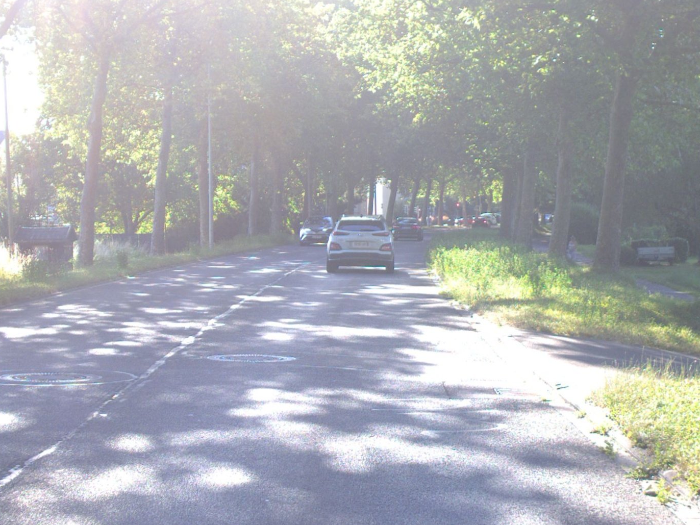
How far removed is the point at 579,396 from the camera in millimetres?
14865

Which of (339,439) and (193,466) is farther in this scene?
(339,439)

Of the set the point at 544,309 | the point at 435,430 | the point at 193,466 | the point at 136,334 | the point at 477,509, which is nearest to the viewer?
the point at 477,509

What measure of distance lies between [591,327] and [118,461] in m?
13.5

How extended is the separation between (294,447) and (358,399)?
128 inches

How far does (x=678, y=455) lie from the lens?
10.7 m

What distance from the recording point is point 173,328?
930 inches

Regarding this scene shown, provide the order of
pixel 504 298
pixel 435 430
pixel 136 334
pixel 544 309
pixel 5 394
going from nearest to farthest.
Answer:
pixel 435 430
pixel 5 394
pixel 136 334
pixel 544 309
pixel 504 298

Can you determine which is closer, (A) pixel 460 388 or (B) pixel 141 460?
(B) pixel 141 460

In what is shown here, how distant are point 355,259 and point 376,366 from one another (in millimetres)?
27989

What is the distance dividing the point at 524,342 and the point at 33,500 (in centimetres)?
1177

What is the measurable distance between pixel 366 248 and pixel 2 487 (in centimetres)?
3591

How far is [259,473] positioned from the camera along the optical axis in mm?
10468

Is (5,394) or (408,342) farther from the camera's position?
(408,342)

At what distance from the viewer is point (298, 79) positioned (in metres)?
73.6

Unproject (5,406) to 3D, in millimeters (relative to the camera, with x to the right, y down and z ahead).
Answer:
(-2737, 1141, 13907)

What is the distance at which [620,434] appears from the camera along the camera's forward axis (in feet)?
40.7

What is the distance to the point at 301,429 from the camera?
12.7 meters

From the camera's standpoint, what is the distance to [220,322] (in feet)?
81.6

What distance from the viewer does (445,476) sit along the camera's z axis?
34.2 feet

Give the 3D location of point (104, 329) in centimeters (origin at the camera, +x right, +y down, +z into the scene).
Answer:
(-327, 88, 2330)

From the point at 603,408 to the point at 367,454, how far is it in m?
2.94

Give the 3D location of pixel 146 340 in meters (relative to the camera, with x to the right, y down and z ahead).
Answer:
(-2.52, 0.95, 21.62)
